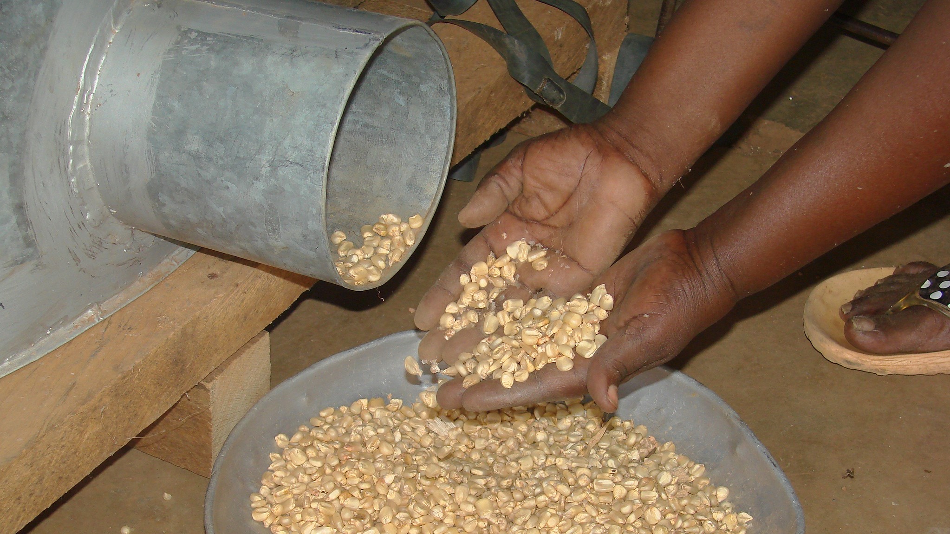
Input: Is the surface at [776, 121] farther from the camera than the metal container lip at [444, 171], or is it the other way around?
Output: the surface at [776, 121]
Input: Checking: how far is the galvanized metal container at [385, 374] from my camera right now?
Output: 87.9 cm
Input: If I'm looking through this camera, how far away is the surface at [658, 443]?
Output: 86.1 cm
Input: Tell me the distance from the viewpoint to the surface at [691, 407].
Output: 84.3 cm
